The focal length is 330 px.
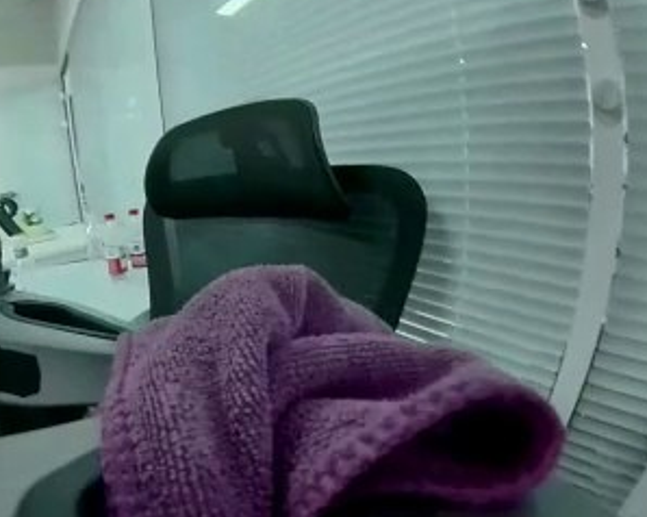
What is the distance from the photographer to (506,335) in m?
0.45

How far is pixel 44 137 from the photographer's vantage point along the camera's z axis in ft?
10.40

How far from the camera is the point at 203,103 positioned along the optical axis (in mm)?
814

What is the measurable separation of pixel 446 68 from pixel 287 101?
22.1 centimetres

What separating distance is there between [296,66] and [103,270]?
1034mm

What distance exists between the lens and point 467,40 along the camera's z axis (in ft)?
1.24

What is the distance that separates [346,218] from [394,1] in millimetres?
333

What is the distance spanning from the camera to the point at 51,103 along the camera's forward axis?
122.85 inches

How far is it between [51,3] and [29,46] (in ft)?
2.37

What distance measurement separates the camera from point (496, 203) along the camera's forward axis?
1.385 feet

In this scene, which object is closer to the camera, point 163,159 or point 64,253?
point 163,159

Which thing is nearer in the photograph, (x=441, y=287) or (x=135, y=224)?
(x=441, y=287)

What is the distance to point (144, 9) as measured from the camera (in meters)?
0.92

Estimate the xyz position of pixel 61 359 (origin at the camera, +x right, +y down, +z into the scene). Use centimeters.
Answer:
(-10.4, 4.4, 10.5)

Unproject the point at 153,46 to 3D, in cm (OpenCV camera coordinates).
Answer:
(-57.9, -77.5, 93.8)

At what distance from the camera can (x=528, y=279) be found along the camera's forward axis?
415 millimetres

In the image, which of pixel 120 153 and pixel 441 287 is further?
pixel 120 153

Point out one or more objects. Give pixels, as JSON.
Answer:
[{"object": "cloth", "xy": [289, 407]}]
